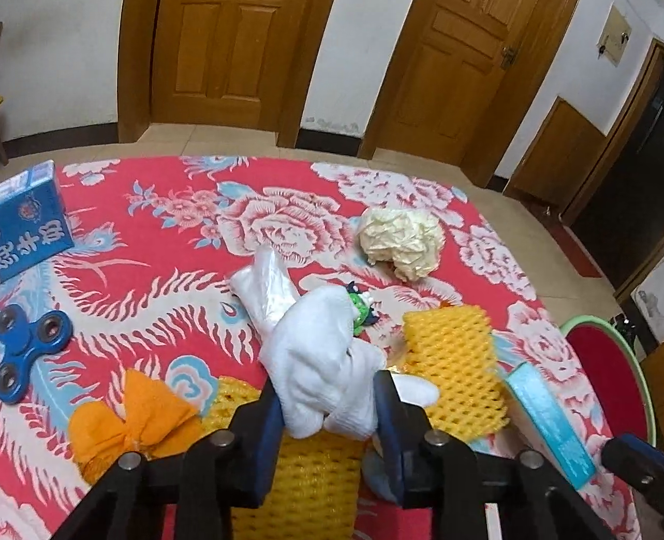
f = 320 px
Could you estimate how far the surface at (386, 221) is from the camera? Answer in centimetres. 23.0 cm
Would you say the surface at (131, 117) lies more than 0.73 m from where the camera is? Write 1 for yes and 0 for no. 1
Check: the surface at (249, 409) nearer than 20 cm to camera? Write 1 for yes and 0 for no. 1
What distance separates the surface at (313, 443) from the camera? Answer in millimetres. 127 mm
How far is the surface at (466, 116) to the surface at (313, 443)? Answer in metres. 2.248 m
